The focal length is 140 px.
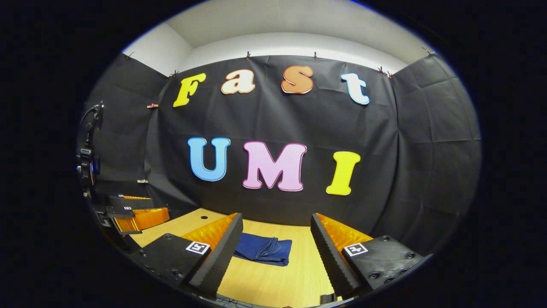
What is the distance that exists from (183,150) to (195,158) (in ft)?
0.442

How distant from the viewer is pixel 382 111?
0.704m

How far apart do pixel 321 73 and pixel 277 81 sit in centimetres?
32.4

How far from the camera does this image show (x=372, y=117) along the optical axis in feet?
2.358

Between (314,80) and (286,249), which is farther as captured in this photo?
(314,80)

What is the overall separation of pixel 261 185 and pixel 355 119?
75.7 cm

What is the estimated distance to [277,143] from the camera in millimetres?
781

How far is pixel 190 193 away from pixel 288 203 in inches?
29.41

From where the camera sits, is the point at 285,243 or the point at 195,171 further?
the point at 195,171

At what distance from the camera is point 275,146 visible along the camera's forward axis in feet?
2.565

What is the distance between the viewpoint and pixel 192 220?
2.406 ft

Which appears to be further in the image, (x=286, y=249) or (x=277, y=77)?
(x=277, y=77)

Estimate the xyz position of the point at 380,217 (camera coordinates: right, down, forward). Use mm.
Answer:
(812, 527, 713)

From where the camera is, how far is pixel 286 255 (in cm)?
46.8

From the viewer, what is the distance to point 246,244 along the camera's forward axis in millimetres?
571

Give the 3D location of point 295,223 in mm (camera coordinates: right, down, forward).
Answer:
(137, 494, 806)

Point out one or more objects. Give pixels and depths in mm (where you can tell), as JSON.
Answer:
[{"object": "table", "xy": [277, 282]}, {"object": "folded jeans", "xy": [263, 249], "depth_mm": 508}]

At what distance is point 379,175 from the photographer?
718 mm
